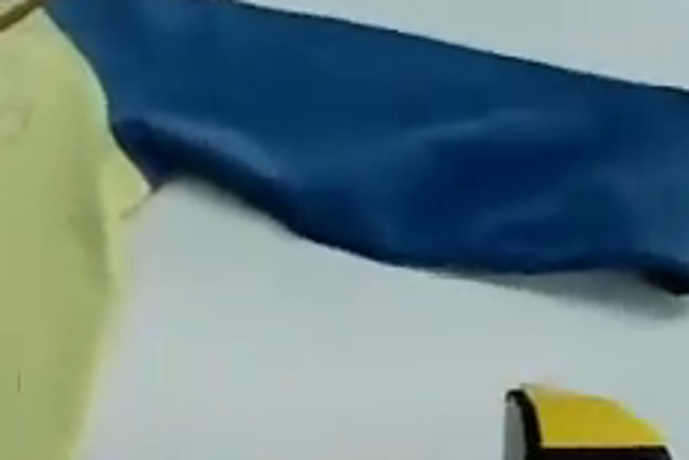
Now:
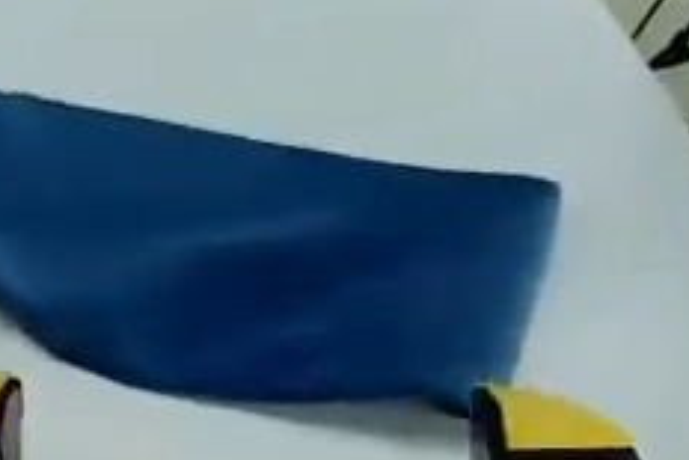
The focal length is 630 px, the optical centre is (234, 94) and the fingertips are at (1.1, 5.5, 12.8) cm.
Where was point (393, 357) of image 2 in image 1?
[612, 241]
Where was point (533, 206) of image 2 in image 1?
out of view
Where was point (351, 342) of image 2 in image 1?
[575, 227]
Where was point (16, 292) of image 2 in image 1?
[261, 175]
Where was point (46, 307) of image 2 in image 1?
[295, 188]
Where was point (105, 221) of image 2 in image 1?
[336, 112]
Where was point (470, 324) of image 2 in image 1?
[674, 217]
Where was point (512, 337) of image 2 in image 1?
out of view
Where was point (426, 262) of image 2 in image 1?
[632, 161]
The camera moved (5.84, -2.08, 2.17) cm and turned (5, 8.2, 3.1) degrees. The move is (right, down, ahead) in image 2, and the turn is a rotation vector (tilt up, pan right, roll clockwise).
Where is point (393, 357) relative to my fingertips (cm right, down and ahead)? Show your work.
Same point in image 1: (612, 241)
Lens distortion: too large to triangulate
Depth: about 17.6 cm
Right of the camera: about 4.9 cm
Down from the camera: about 8.0 cm
Offset = (right, down, depth) - fingertips = (4.9, 8.0, 17.6) - (1.1, 5.5, 12.8) = (3.8, 2.5, 4.8) cm
If I closed now, would that point be between the fingertips? no
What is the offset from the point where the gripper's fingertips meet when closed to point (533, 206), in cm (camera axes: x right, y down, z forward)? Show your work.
Same point in image 1: out of view, so can't triangulate
Depth: about 20.5 cm
Right of the camera: about 10.7 cm
Down from the camera: about 4.0 cm
Offset = (right, down, depth) - fingertips = (10.7, 4.0, 20.5) - (1.1, 5.5, 12.8) = (9.6, -1.5, 7.7) cm
If I closed now, would that point be between the fingertips? no
